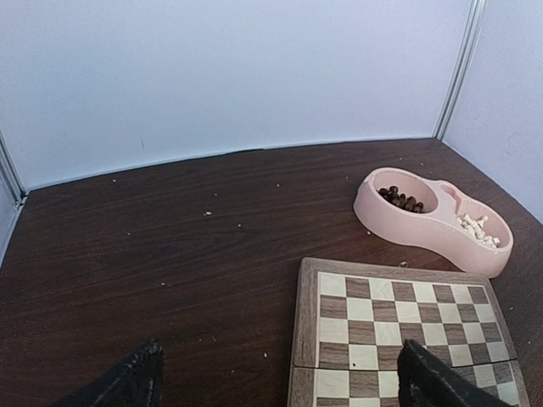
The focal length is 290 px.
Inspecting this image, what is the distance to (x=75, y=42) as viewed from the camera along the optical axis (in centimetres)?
34.7

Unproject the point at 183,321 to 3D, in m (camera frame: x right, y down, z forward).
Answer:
(-0.108, 0.123, 0.292)

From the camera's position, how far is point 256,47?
1.611ft

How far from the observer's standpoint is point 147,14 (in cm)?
37.5

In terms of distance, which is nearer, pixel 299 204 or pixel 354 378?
pixel 354 378

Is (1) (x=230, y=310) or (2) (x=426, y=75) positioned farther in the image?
(2) (x=426, y=75)

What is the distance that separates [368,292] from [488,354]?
0.18 meters

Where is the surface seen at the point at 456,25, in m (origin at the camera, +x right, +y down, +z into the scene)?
(0.517, -0.547, 0.600)

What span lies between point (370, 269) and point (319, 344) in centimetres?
12.7

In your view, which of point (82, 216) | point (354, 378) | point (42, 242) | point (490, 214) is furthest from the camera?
point (490, 214)

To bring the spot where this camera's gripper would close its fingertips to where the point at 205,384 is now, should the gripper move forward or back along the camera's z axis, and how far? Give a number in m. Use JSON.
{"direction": "forward", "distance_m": 0.148}

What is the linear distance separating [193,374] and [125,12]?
0.54m

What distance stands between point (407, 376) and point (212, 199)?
41.6cm

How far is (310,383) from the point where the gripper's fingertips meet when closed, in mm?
175

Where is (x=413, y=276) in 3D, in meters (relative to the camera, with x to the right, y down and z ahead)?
(0.175, 0.085, 0.341)

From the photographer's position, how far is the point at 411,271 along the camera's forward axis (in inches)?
13.68

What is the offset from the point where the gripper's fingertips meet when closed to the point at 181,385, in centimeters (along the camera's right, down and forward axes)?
(-9.8, 11.8, 14.3)

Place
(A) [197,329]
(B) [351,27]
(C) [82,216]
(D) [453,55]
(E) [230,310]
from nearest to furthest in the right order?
1. (A) [197,329]
2. (E) [230,310]
3. (C) [82,216]
4. (B) [351,27]
5. (D) [453,55]

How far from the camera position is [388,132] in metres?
0.76

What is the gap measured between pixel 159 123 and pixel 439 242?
21.59 inches

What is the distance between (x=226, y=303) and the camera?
318 mm

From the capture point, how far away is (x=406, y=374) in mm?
84

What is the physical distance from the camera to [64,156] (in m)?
0.46

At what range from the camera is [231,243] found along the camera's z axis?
390 mm

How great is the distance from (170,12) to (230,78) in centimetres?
17.6

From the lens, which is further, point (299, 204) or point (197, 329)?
point (299, 204)

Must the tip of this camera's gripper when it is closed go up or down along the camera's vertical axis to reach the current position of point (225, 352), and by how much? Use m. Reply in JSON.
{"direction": "down", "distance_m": 0.094}
